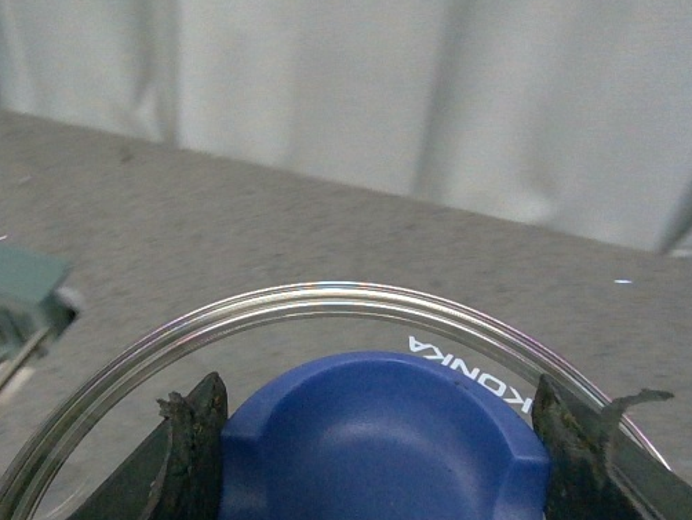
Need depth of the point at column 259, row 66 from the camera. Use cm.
41 centimetres
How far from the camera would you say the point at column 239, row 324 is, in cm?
16 centimetres
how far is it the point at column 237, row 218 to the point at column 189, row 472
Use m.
0.34 metres
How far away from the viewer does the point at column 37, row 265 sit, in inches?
14 inches
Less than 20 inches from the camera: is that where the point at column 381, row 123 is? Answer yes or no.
yes
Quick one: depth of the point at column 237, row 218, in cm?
40 centimetres
